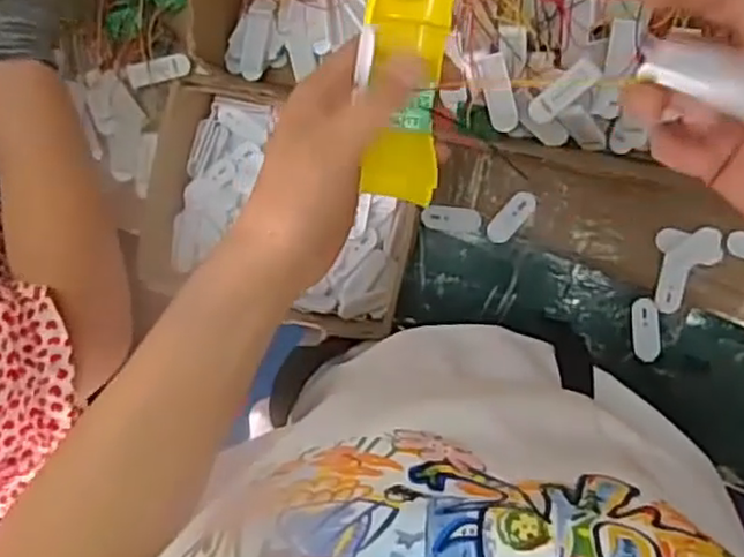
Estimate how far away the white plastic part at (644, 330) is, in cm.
62.7
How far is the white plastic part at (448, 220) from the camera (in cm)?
65.3
